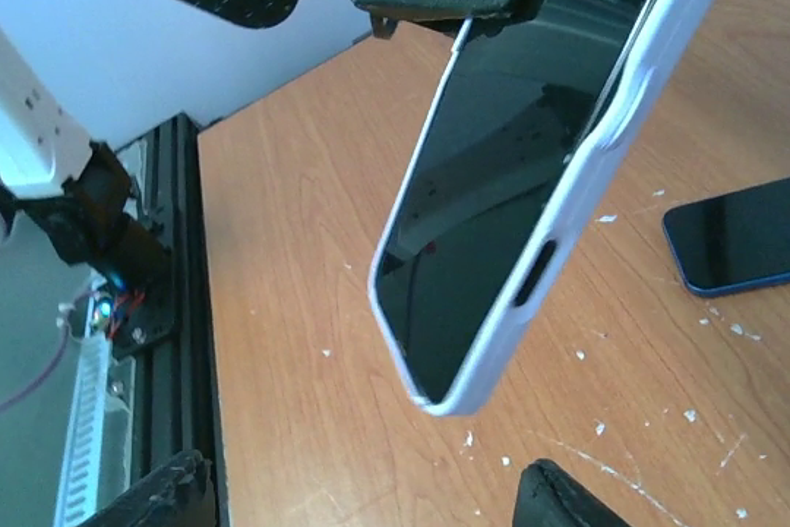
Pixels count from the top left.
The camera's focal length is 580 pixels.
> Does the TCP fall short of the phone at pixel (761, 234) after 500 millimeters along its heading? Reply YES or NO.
NO
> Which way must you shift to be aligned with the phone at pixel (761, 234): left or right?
right
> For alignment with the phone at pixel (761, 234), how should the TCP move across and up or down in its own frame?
right 234 millimeters; down 58 millimeters
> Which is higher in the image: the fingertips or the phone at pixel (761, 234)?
the phone at pixel (761, 234)
